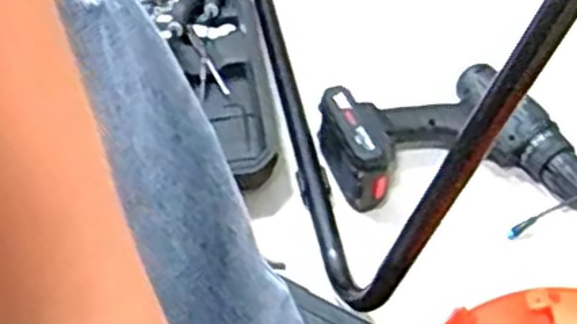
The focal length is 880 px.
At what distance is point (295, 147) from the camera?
0.86 m

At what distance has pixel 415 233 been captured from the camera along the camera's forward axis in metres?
0.68

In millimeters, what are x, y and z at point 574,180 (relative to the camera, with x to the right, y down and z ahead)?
(262, 18, 800)

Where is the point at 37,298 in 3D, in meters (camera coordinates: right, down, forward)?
(-0.061, 0.033, 0.213)

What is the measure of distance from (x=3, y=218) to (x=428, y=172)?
25.69 inches

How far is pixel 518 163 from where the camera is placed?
83.4 cm

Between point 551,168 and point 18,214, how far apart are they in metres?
0.67

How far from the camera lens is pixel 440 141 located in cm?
83.2

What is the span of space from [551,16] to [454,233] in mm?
368

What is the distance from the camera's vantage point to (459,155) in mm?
653

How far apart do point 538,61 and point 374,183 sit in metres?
0.25

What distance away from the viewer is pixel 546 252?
84.7cm

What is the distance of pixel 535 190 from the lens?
0.83 meters

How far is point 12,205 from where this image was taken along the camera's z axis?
0.22 meters

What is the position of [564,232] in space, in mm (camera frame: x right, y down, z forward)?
(264, 67, 833)

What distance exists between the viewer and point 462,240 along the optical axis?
880 mm

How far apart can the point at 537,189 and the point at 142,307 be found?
0.66 meters
